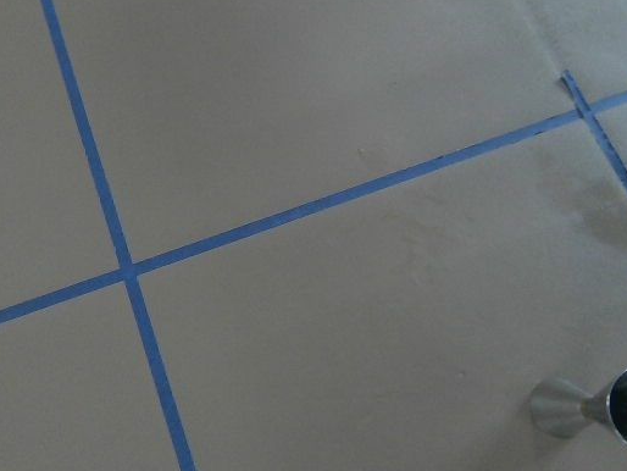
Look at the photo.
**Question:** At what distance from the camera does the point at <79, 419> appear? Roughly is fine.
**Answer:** The range from the camera to the point at <79, 419> is 40 cm.

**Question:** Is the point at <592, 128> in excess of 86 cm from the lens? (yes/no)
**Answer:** No.

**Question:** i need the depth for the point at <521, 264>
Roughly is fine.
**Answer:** The distance between the lens and the point at <521, 264> is 44 cm.

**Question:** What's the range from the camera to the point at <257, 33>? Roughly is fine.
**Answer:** In camera coordinates, the point at <257, 33> has a depth of 50 cm.

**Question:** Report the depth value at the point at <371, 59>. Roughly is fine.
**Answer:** In camera coordinates, the point at <371, 59> has a depth of 49 cm.

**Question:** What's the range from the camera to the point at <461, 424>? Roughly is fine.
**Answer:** In camera coordinates, the point at <461, 424> has a depth of 41 cm.

